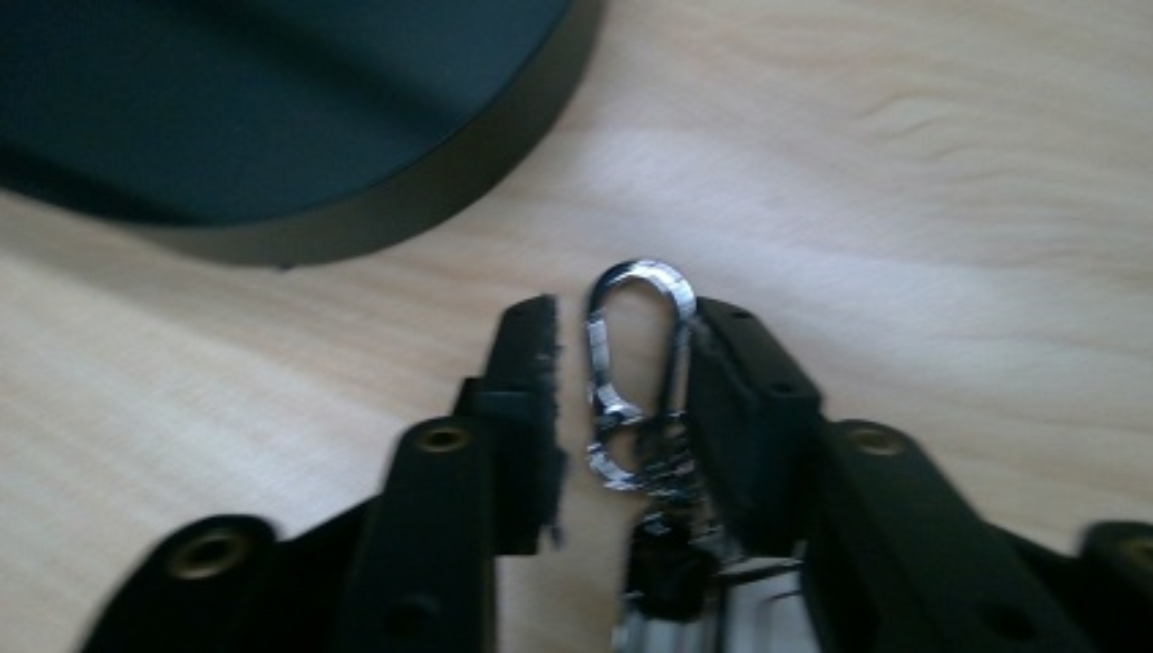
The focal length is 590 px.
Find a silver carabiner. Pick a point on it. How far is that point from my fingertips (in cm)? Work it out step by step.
Where the fingertips would meet: pixel (621, 371), depth ≈ 11.2 cm
Silver carabiner: pixel (618, 414), depth ≈ 12.3 cm
Ahead = object depth - fingertip depth = 12.3 - 11.2 = 1.1 cm
Right of the fingertips ≈ 0.0 cm
Down from the fingertips ≈ 1.0 cm
Total distance = √(ahead² + right² + down²) = √(1.1² + 0.0² + 1.0²) = 1.5 cm
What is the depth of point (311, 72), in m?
0.134
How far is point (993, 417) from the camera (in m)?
0.121
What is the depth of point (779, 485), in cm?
7.7
